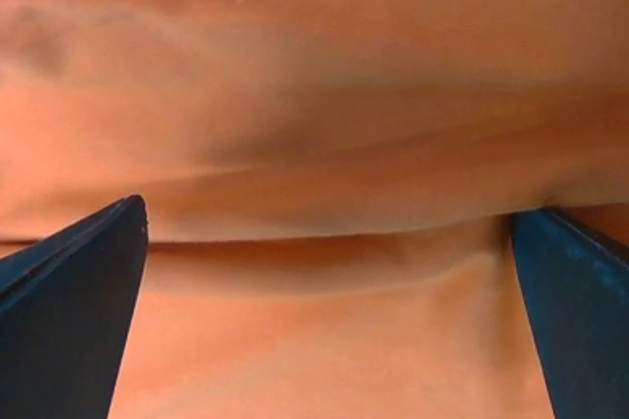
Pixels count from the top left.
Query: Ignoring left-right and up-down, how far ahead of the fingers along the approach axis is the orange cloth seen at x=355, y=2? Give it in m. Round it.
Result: Looks like 0.03 m.
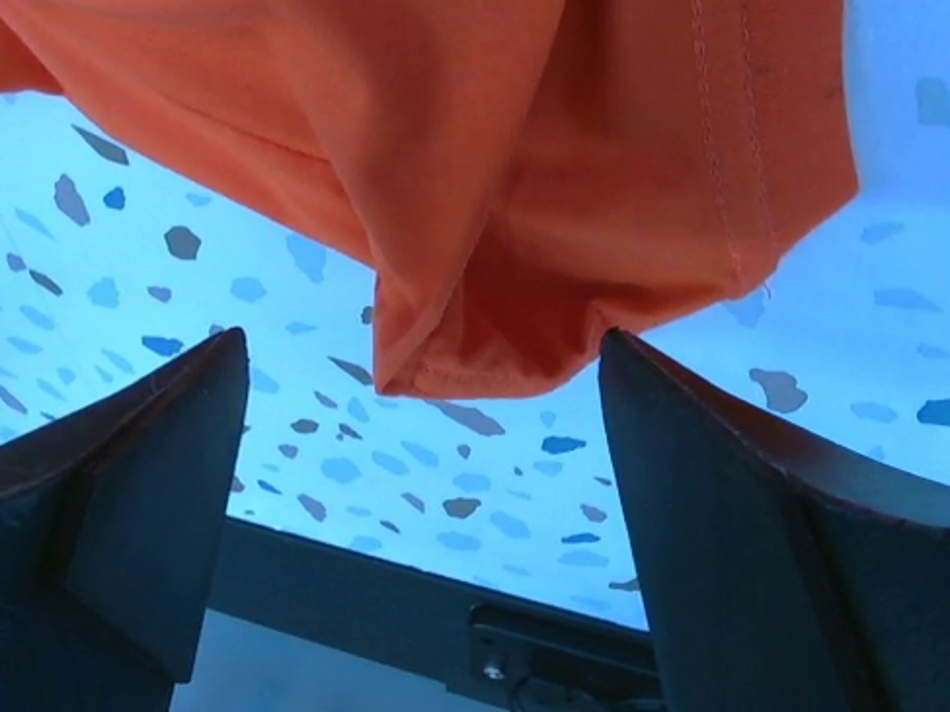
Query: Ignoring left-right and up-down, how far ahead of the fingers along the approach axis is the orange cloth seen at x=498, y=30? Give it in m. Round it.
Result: Looks like 0.04 m.
